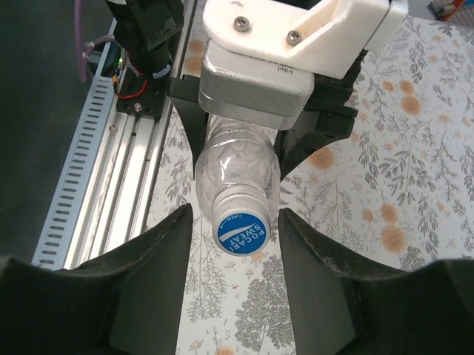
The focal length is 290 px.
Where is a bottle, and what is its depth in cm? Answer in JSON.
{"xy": [238, 166], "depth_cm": 17.1}
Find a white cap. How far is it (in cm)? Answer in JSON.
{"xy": [241, 217], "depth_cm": 13.9}
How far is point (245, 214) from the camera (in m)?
0.138
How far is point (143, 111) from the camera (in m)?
0.457
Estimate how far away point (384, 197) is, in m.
0.478
